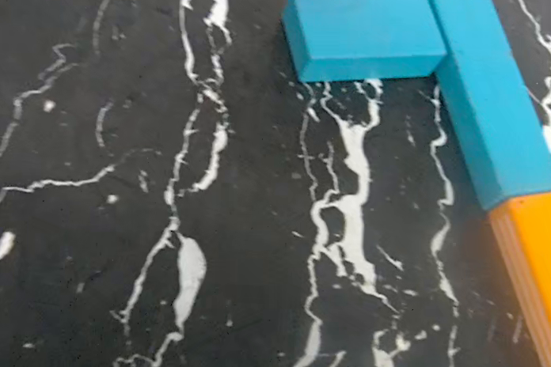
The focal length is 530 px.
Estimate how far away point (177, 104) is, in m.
0.187
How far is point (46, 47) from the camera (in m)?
0.181
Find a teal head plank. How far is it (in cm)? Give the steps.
Position in the image: (359, 32)
Endpoints: (286, 36), (440, 31)
Apparent span = √((440 − 286)² + (36 − 31)²) = 154 px
Physical span ≈ 6.3 cm
Depth = focal length × physical span / apparent span = 530 × 6.3 / 154 = 21.7 cm
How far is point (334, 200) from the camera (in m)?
0.191
